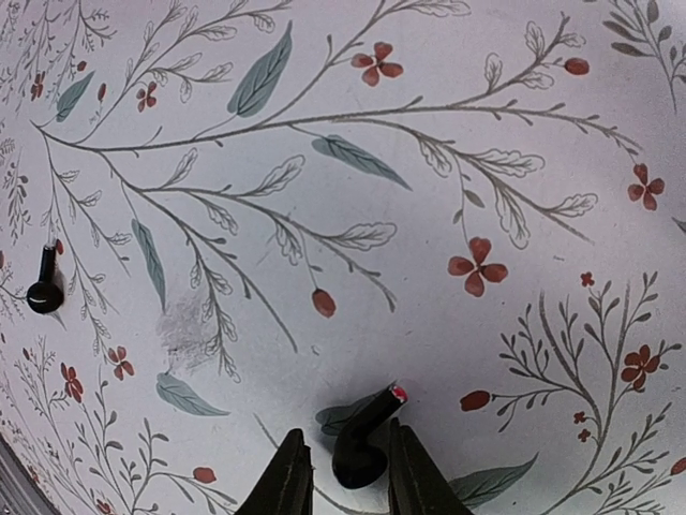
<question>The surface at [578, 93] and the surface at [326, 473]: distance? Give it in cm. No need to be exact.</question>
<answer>About 13 cm apart.</answer>
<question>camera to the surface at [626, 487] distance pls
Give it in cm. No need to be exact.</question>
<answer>Close to 8 cm.</answer>
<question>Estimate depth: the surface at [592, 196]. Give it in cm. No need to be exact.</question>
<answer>It's about 8 cm away.</answer>
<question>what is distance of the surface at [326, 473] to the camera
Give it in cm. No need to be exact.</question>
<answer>Maybe 10 cm.</answer>
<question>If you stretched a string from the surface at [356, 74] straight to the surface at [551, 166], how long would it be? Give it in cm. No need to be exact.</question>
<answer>About 6 cm, straight-line.</answer>
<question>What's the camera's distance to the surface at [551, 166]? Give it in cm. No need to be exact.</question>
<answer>8 cm.</answer>
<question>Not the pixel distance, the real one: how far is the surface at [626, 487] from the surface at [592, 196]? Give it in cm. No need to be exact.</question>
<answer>Best guess: 9 cm.</answer>
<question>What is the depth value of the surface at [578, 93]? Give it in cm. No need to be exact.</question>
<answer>The surface at [578, 93] sits about 8 cm away.</answer>
